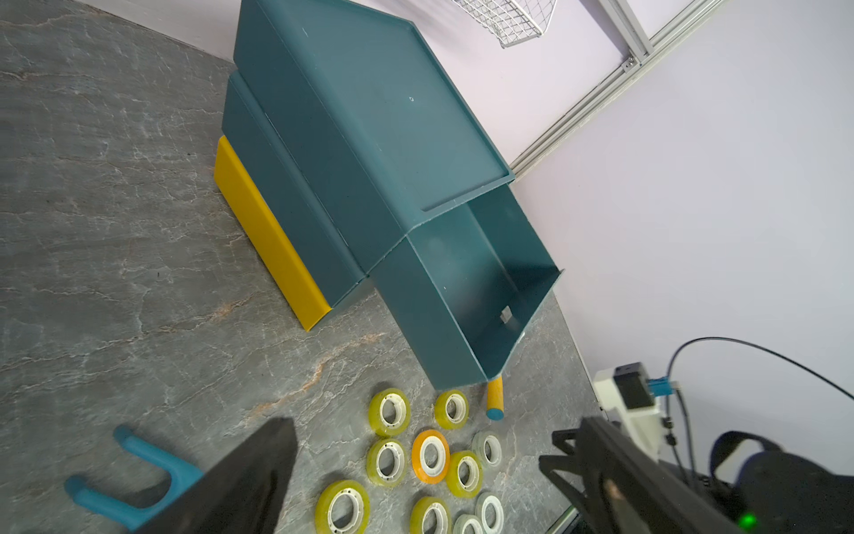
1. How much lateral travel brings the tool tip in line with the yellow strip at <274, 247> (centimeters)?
16.3 cm to the left
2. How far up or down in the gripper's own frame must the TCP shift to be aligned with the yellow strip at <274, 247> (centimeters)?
4.0 cm down
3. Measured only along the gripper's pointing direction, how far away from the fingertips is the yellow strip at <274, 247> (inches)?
about 8.8 in
